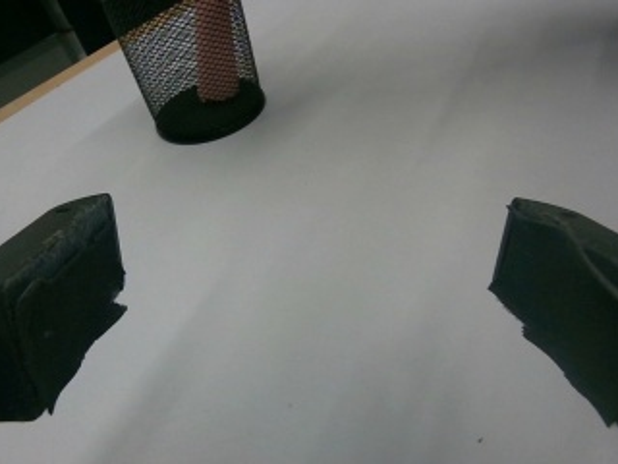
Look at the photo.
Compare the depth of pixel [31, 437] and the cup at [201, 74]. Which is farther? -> the cup at [201, 74]
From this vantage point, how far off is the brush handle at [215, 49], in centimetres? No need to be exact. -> approx. 26 centimetres
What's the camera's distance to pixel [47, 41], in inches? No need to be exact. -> approx. 64 inches
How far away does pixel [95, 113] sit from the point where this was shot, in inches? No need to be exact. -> approx. 14 inches
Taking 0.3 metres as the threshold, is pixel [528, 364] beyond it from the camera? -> no
